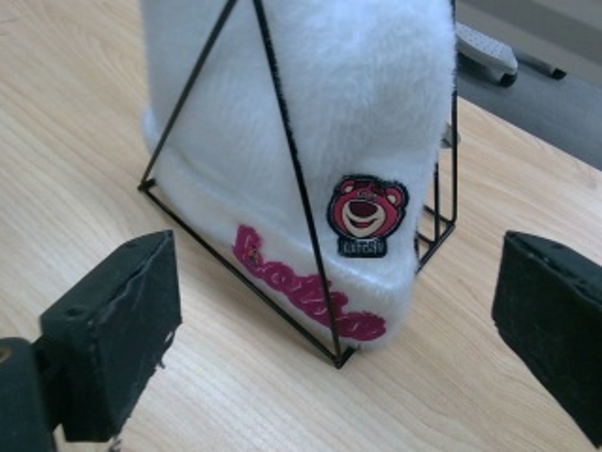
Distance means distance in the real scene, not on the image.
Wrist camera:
Q1. Any idea how far the spot at x=17, y=100 is from the spot at x=341, y=400?
A1. Roughly 34.7 cm.

Q2. What depth does the camera see the spot at x=117, y=355 at?
A2. Roughly 6.9 cm.

Q3. quick q: the spot at x=303, y=181 under 10 cm from the cam?
A3. No.

Q4. From the camera's point of view, is the spot at x=446, y=326 or the spot at x=367, y=249 farther away?
A4. The spot at x=446, y=326.

